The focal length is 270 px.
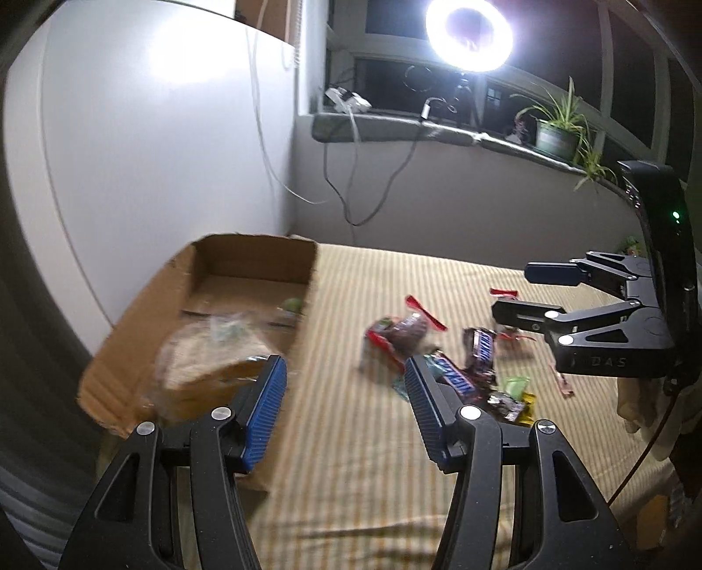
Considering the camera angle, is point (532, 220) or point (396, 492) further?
point (532, 220)

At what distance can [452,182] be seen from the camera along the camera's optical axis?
62.4 cm

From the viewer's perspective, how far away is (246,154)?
1.337 ft

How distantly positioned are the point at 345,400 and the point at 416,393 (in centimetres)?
13.7

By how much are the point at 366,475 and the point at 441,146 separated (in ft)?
2.243

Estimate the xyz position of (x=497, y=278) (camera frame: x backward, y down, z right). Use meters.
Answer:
(-0.371, -0.020, 0.237)

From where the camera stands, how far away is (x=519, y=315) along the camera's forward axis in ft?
0.480

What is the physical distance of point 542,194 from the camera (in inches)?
22.86

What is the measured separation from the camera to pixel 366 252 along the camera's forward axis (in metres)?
0.403

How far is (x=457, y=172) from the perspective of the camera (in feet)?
1.988

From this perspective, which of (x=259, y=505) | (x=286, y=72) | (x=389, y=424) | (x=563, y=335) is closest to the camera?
(x=563, y=335)

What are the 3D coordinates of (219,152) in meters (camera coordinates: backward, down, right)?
(-0.327, -0.204, -0.185)

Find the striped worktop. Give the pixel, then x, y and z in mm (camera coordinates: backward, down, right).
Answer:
(377,473), at (-166, 135, 24)

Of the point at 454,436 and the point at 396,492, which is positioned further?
the point at 396,492

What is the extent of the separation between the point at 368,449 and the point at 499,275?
1.100ft

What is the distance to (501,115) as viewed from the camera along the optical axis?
1.001 meters

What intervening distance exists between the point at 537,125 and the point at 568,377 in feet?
2.593

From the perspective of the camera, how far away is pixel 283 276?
13.04 inches
